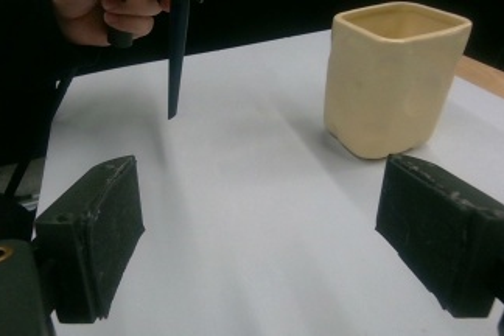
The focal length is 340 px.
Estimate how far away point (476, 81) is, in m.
0.45
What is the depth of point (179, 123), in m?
0.39
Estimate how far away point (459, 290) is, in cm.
7.5
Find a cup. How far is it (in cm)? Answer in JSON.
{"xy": [400, 41], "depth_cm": 23.4}
